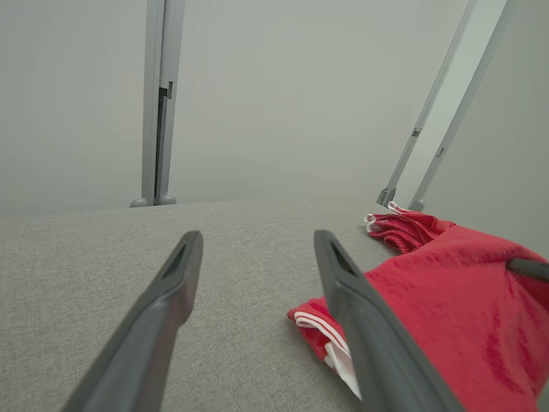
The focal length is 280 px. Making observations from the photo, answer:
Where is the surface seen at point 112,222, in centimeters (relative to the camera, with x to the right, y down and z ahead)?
(-19.0, 2.0, 32.0)

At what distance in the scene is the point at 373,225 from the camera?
433mm

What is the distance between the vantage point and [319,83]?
803 millimetres

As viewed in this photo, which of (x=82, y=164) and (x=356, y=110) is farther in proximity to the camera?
(x=356, y=110)

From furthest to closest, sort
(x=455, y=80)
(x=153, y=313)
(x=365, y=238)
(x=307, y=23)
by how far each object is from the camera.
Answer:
(x=455, y=80) > (x=307, y=23) > (x=365, y=238) > (x=153, y=313)

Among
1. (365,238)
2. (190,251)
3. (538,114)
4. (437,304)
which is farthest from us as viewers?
(538,114)

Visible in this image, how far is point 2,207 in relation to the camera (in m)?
0.487

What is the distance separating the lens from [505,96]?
913 millimetres

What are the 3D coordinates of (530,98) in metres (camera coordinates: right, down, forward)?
(0.774, -0.325, 0.851)

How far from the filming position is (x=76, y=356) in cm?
16.7

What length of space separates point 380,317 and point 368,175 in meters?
1.147

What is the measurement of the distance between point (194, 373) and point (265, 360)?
0.051m

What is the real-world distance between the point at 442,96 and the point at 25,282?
132.6 cm

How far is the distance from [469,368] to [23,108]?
0.689 metres

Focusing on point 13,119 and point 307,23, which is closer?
point 13,119

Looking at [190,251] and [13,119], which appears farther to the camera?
[13,119]

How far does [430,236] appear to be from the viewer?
1.196 feet

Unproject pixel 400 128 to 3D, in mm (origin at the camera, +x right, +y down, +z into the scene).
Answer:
(491, -304, 1119)

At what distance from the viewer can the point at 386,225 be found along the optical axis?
1.368ft

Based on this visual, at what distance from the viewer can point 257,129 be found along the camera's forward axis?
2.487 feet

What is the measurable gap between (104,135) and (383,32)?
817mm

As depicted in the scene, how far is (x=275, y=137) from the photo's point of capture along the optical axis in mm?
804

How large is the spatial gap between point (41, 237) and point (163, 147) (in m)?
0.405
